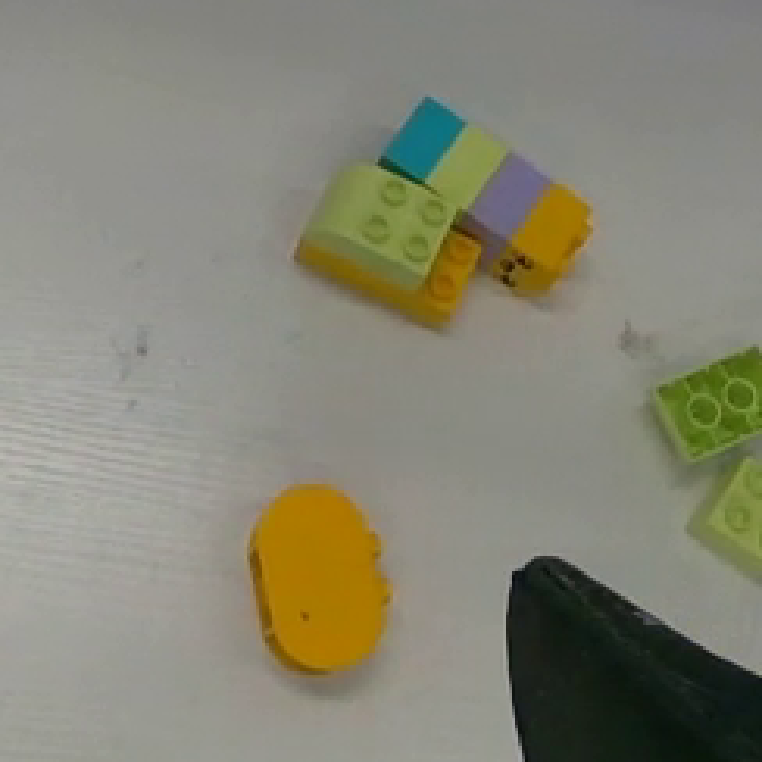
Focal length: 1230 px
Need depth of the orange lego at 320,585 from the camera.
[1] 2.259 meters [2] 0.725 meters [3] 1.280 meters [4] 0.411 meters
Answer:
4
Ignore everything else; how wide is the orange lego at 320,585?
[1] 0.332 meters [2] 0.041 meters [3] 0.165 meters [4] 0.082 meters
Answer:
2
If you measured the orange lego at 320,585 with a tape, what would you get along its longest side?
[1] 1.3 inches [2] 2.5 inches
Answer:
2
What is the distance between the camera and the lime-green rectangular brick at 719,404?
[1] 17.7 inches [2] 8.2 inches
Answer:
1
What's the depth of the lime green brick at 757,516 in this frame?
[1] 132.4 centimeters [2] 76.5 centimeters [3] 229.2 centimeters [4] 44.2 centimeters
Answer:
4
